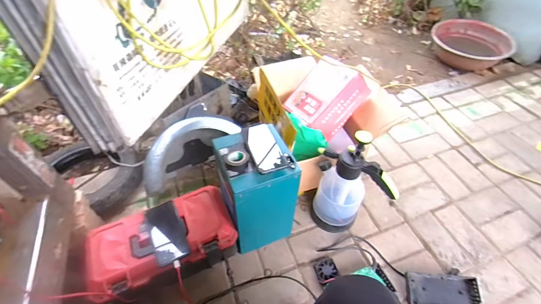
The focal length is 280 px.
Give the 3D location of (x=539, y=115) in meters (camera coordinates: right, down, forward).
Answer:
(1.105, -0.149, 1.152)

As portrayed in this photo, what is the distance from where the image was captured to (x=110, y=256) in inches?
26.55

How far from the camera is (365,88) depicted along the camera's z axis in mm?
865

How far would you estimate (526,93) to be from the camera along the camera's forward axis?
4.174ft

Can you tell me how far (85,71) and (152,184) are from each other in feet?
1.42

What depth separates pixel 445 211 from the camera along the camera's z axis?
36.32 inches

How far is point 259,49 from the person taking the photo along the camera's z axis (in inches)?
59.04

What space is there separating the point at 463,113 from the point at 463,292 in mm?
787

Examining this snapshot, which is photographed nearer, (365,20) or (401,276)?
(401,276)

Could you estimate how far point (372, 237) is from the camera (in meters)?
0.88

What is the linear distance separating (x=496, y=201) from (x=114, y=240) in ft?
3.75

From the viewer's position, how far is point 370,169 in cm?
71.9

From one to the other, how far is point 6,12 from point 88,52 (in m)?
0.12

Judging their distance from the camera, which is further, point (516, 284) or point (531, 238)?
point (531, 238)

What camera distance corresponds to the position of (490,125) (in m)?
1.15

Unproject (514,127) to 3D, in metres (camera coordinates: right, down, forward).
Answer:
(0.992, -0.099, 1.138)

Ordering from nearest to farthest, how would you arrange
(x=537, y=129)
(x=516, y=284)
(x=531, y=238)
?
(x=516, y=284), (x=531, y=238), (x=537, y=129)

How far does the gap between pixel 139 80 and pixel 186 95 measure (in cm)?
58.8

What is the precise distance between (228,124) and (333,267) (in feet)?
1.96

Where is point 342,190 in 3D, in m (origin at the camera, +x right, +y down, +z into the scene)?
(0.217, 0.115, 0.837)

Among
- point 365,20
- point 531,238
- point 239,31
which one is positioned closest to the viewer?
point 531,238

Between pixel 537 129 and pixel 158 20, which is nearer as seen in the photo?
pixel 158 20

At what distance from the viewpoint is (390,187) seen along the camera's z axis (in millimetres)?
716
